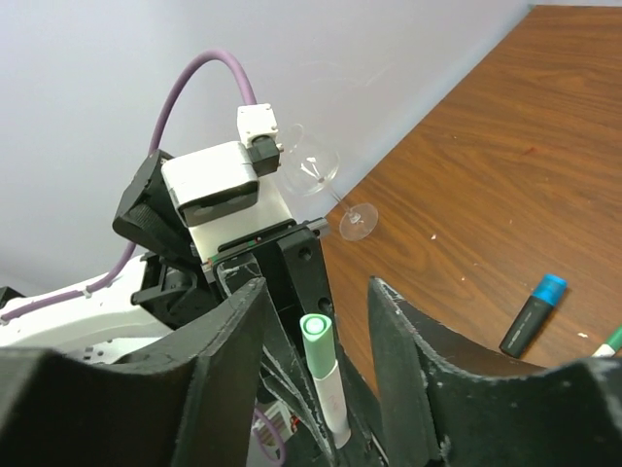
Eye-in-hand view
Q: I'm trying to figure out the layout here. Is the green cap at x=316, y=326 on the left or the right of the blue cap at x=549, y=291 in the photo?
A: left
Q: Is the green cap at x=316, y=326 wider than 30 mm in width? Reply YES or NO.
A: NO.
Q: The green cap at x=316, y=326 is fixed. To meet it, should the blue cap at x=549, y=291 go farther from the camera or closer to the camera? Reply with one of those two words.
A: closer
